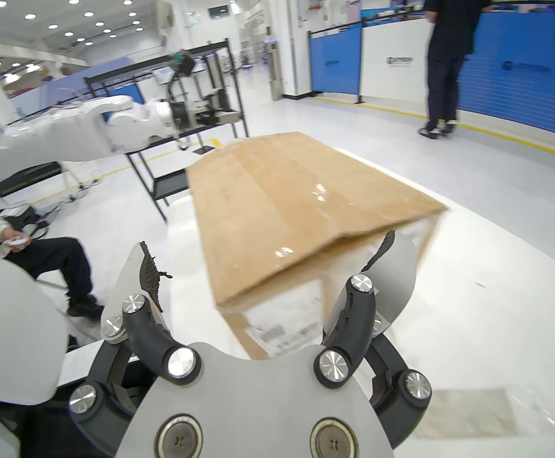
depth to the box located at (278, 203) = 236 millimeters
proximity winner the surface at (217, 177) vs the surface at (398, 91) = The surface at (217, 177)
the surface at (246, 223) depth = 226 millimeters
measured depth of the surface at (95, 336) = 1131 millimeters
the surface at (325, 43) farther than the surface at (247, 436) by = 3303 millimeters
camera range to the surface at (407, 214) = 191 millimeters
